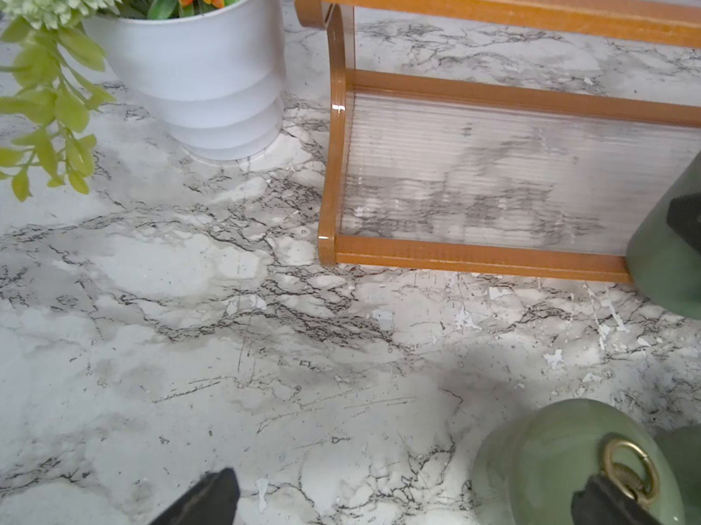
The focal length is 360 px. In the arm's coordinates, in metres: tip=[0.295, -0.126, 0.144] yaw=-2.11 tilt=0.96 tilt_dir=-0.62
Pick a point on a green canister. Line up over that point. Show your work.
Green canister: pixel (538, 459)
Spot straight below the gripper: (375, 488)
Offset right in the picture ≈ 0.064 m
Offset up in the picture ≈ 0.010 m
Picture right, in the arm's axes = (cos(yaw), sin(yaw)) = (cos(-2.11), sin(-2.11)) = (-0.513, -0.858)
Picture up, in the arm's axes = (-sin(yaw), cos(yaw)) = (0.858, -0.513)
Move = offset right * picture right + offset up * picture up = 0.064 * (-0.513, -0.858) + 0.010 * (0.858, -0.513) = (-0.024, -0.060) m
Goal = tip + move = (0.295, -0.126) + (-0.024, -0.060) = (0.271, -0.186) m
Distance to move = sqrt((-0.024)^2 + (-0.060)^2) = 0.065 m
Lined up before moving (within 0.02 m)? 0.065 >= 0.02, so no
